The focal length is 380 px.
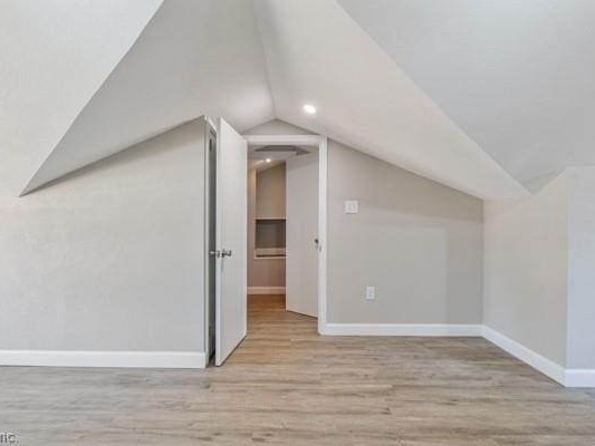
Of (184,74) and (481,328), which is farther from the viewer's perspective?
(481,328)

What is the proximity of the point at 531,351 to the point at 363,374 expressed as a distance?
131 cm

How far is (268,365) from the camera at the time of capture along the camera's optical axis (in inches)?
111

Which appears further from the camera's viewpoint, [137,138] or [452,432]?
[137,138]

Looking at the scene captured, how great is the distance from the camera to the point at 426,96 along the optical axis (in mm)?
2035

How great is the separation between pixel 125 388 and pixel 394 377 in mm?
1800

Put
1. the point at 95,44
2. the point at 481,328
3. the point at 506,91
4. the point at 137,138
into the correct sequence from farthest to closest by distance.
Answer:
the point at 481,328, the point at 137,138, the point at 506,91, the point at 95,44

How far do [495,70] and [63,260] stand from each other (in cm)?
303

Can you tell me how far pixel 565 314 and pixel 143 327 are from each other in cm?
295

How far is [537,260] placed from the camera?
2.85m

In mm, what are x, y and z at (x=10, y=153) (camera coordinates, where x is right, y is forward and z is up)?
(-1705, 2172, 415)

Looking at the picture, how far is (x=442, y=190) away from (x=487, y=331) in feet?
4.53

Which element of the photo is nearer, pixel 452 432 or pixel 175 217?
pixel 452 432

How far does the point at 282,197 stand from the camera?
19.7ft

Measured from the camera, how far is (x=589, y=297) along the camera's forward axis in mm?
2525

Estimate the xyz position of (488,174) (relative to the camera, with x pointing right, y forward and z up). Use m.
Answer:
(1.39, 2.78, 0.35)

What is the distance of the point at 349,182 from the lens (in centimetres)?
374

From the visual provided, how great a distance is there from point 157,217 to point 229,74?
117 centimetres

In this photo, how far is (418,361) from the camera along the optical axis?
9.63 ft

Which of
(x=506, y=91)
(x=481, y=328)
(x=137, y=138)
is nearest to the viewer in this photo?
(x=506, y=91)

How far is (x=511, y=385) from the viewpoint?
99.9 inches

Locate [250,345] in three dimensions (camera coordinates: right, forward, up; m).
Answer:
(-0.42, 3.30, -1.08)

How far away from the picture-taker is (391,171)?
146 inches
